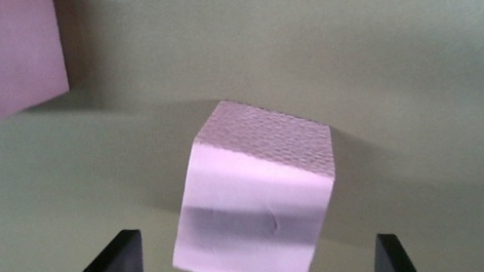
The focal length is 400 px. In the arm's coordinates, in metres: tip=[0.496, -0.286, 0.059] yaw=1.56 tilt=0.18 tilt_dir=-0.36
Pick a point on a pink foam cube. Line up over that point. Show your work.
Pink foam cube: at (256, 210)
Where the gripper would land: (260, 248)
Gap right in the picture ≈ 0.000 m
Gap up in the picture ≈ 0.018 m
Picture right, in the arm's axes = (cos(yaw), sin(yaw)) = (cos(1.56), sin(1.56)) = (0.011, 1.000)
Picture up, in the arm's axes = (-sin(yaw), cos(yaw)) = (-1.000, 0.011)
Move = gap right × picture right + gap up × picture up = 0.000 × (0.011, 1.000) + 0.018 × (-1.000, 0.011) = (-0.018, 0.000) m
New position = tip + move = (0.496, -0.286) + (-0.018, 0.000) = (0.478, -0.286) m
Distance to move = √((-0.018)² + 0.000²) = 0.018 m
Lined up to begin with (within 0.02 m)? 0.018 < 0.02, so yes
